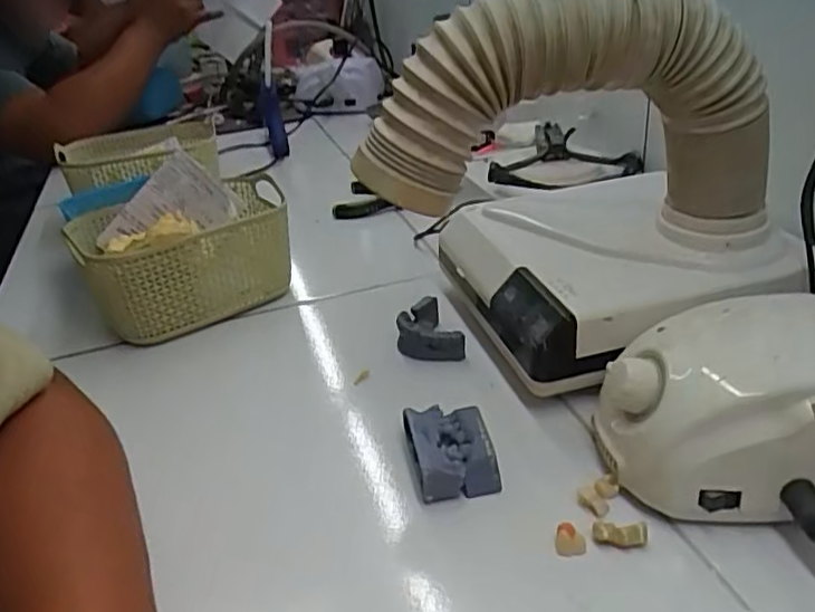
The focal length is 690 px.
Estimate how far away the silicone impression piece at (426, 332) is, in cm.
51.7
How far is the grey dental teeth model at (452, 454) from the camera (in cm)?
38.9
